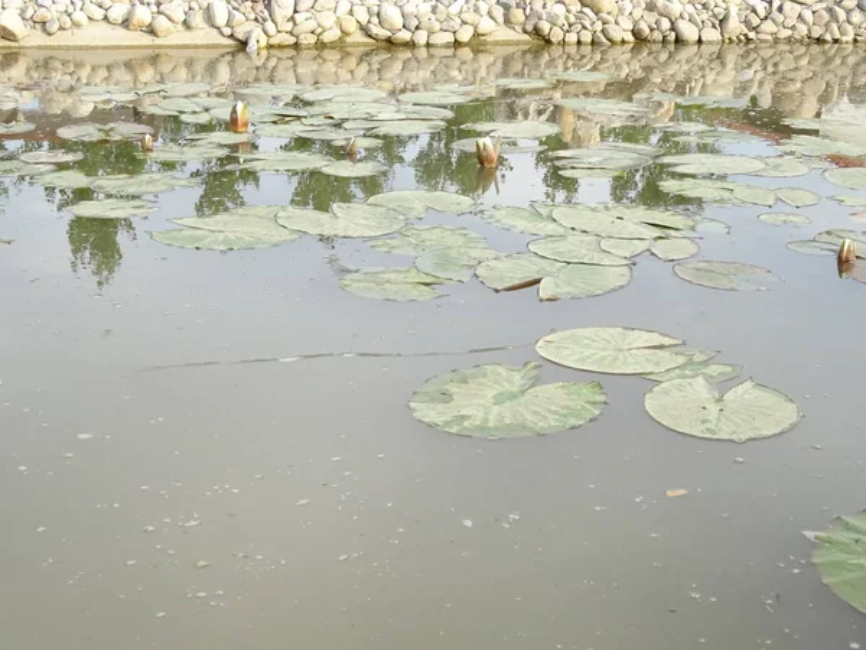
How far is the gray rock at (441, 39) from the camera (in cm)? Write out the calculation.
Endpoints: (428, 39), (454, 37)
Real size ~ 22.2 cm
Size in the image = sqrt((454 - 428)**2 + (39 - 37)**2) = 26 px
Focal length ~ 1010 px
Distance from the camera = focal length * real size / size in the image = 1010 * 22.2 / 26 = 862.4 cm
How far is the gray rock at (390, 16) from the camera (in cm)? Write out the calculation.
Endpoints: (391, 4), (391, 31)
Real size ~ 22.3 cm
Size in the image = 31 - 4 = 27 px
Distance from the camera = focal length * real size / size in the image = 1010 * 22.3 / 27 = 834.2 cm
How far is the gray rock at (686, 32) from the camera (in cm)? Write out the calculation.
Endpoints: (674, 31), (699, 31)
Real size ~ 22.1 cm
Size in the image = 699 - 674 = 25 px
Distance from the camera = focal length * real size / size in the image = 1010 * 22.1 / 25 = 892.8 cm
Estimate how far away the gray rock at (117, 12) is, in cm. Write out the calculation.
Endpoints: (105, 13), (129, 13)
Real size ~ 18.3 cm
Size in the image = 129 - 105 = 24 px
Distance from the camera = focal length * real size / size in the image = 1010 * 18.3 / 24 = 770.1 cm
